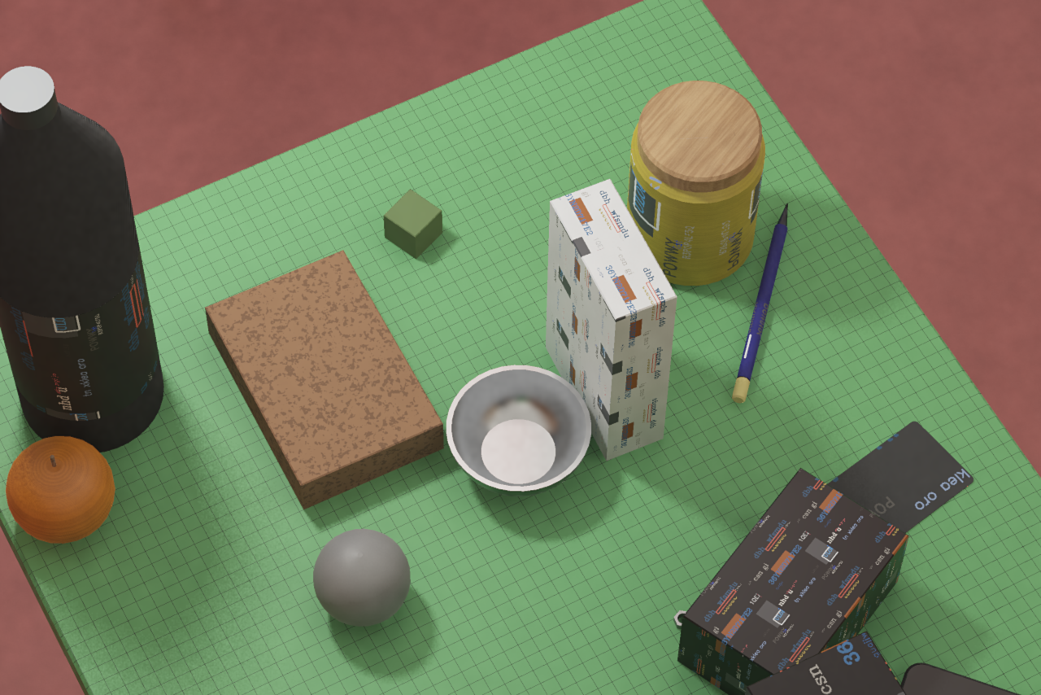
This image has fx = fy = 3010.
Query: Tell me the distance from the viewpoint to the bottle located at (71, 273). Use m.
Result: 1.66 meters
Query: Does the bowl located at (518, 430) sit beyond the 2.4 meters mark from the camera? Answer yes or no.
Result: no
Query: I want to know how far the ball located at (361, 577) is from the camera. Use m.
Result: 1.72 meters
Query: How far does the camera sit from the box located at (791, 587) (m)?
Result: 1.71 meters
Query: Which one is more distant from the lens: point (699, 453) or point (769, 78)?
Result: point (769, 78)
Query: Need the farther of point (239, 295) and point (115, 117) from the camera.
Result: point (115, 117)
Query: Tell me how far into the scene point (487, 391) sits, measured from the camera. Use m.
Result: 1.83 meters
Query: Please tell me the depth of point (363, 364) as seen from the camera. Use m.
Result: 1.82 meters
